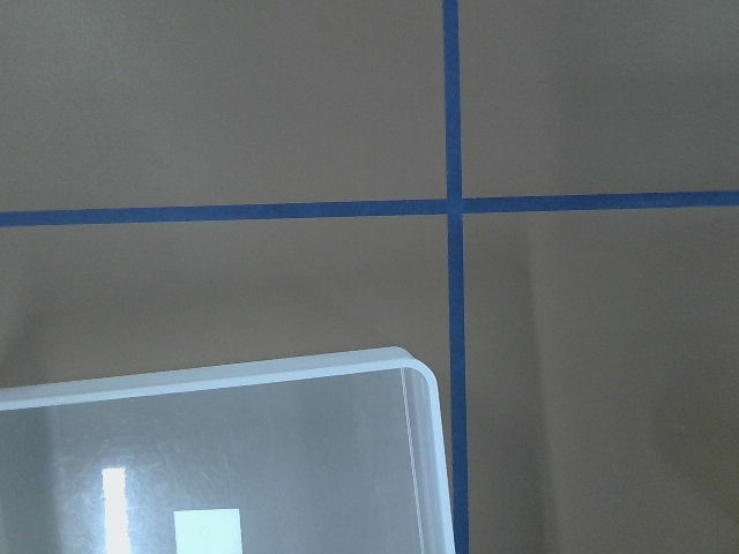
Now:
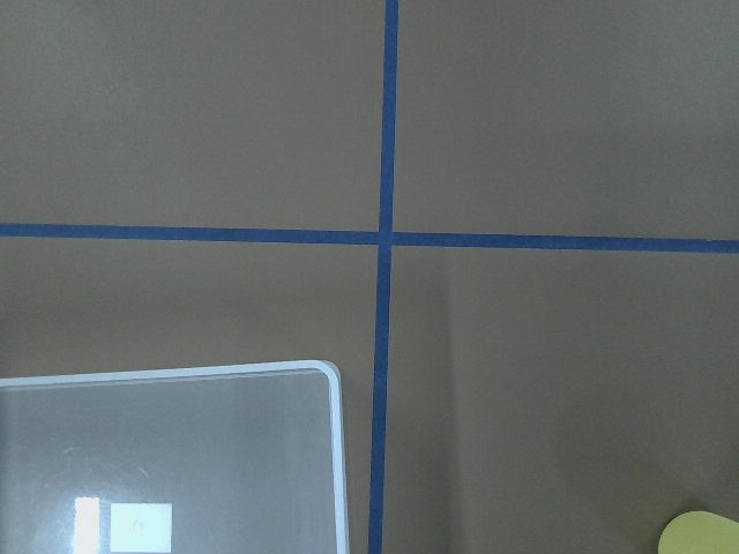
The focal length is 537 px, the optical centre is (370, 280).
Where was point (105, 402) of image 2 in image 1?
[157, 404]
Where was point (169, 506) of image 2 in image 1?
[236, 511]
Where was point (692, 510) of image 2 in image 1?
out of view
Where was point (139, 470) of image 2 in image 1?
[200, 474]
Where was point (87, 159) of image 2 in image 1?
[110, 136]
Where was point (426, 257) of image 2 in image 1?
[503, 226]
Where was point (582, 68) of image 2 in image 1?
out of view
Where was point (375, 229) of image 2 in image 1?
[443, 195]
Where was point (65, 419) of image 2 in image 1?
[115, 425]
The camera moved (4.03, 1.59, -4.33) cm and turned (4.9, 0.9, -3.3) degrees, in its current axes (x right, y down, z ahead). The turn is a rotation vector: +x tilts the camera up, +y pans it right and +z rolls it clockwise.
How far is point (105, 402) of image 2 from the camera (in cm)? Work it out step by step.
Same point in image 1: (157, 404)
Lens distortion: small
With the camera's turn undone = (157, 404) rotated by (-4.9, -0.9, 3.3) degrees = (134, 441)
Shift in y = 441 - 402 = 39 px
Pixels from centre = 441 - 280 = 161 px
Depth = (focal length × move down - pixels from centre × move ahead) / shift = (537 × 1.59 - 161 × (-4.33)) / 39 = (853.83 - (-697.13)) / 39 = 1550.96 / 39 = 39.8 cm
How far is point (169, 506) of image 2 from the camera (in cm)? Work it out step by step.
Same point in image 1: (236, 511)
Lens distortion: small
With the camera's turn undone = (236, 511) rotated by (-4.9, -0.9, 3.3) degrees = (206, 560)
Shift in y = 560 - 506 = 54 px
Pixels from centre = 560 - 280 = 280 px
Depth = (focal length × move down - pixels from centre × move ahead) / shift = (537 × 1.59 - 280 × (-4.33)) / 54 = (853.83 - (-1212.4)) / 54 = 2066.23 / 54 = 38.3 cm
